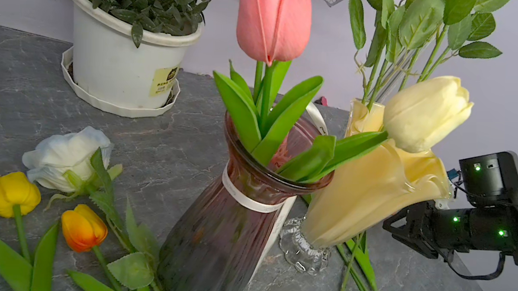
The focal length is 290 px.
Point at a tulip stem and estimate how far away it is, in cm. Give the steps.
Position in the image: (17, 212)
Opposite edges: (15, 204), (27, 261)
Apparent size = sqrt((27 - 15)**2 + (261 - 204)**2) = 58 px
True size ~ 5.4 cm
Distance = focal length * true size / apparent size = 290 * 5.4 / 58 = 27.0 cm
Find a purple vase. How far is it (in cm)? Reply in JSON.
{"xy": [211, 252], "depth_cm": 27.2}
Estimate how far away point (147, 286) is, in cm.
30.2
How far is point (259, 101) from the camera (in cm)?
18.4
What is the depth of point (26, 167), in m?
0.324
